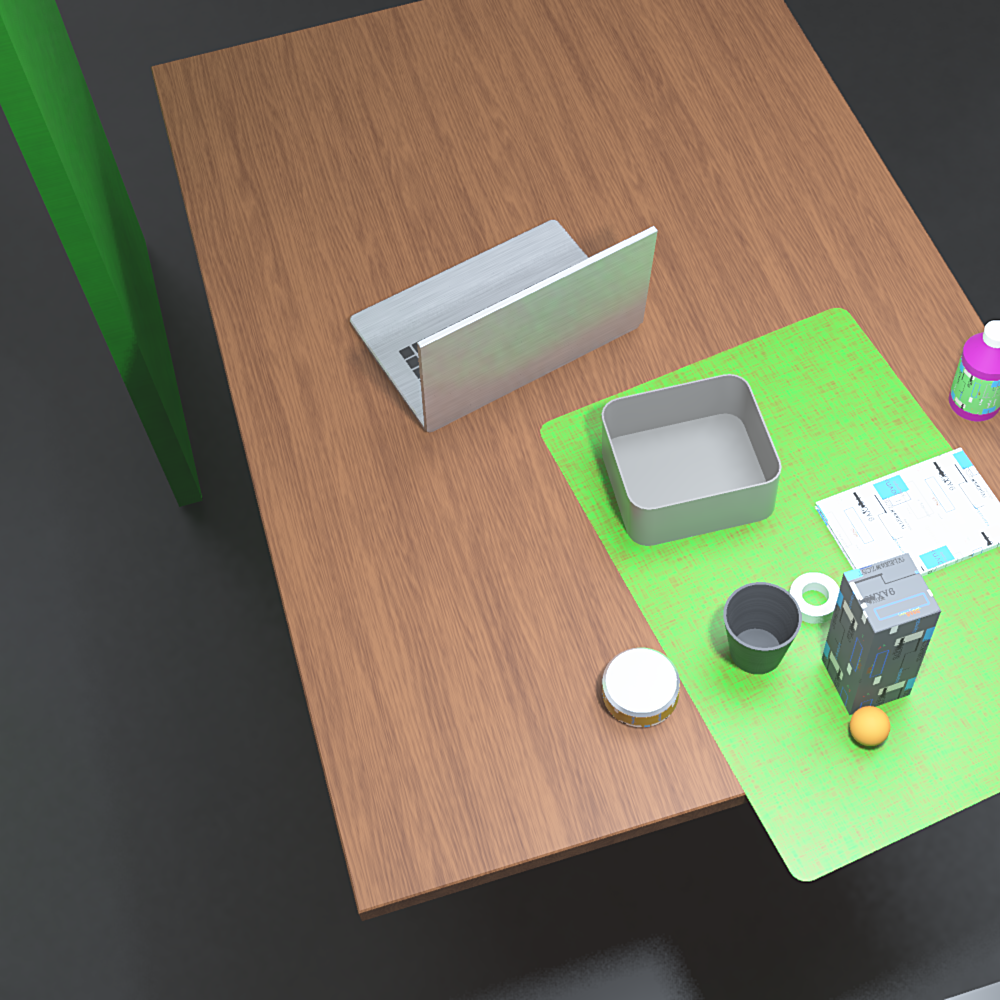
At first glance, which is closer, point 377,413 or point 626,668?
point 626,668

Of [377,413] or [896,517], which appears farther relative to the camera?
[377,413]

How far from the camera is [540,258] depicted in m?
2.04

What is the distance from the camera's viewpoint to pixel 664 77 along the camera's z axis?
88.05 inches

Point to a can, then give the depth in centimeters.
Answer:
(641, 687), 166.4 centimeters

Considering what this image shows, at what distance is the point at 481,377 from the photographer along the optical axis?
73.32 inches

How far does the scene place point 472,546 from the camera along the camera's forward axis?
1.82m

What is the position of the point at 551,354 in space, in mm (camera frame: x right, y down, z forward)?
(65, -183, 1912)

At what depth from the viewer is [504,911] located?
232.2 centimetres

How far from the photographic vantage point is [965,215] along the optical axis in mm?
3030

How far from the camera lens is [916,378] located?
1911mm

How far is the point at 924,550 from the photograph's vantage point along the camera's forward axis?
5.787ft

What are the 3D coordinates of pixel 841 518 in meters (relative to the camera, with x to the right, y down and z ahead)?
(0.404, 0.022, 1.794)

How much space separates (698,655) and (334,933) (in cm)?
90.9

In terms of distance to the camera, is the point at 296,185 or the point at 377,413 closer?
the point at 377,413

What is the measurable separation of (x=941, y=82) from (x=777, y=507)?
178.7cm

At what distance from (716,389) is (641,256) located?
18.6cm

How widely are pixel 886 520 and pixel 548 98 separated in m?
0.85
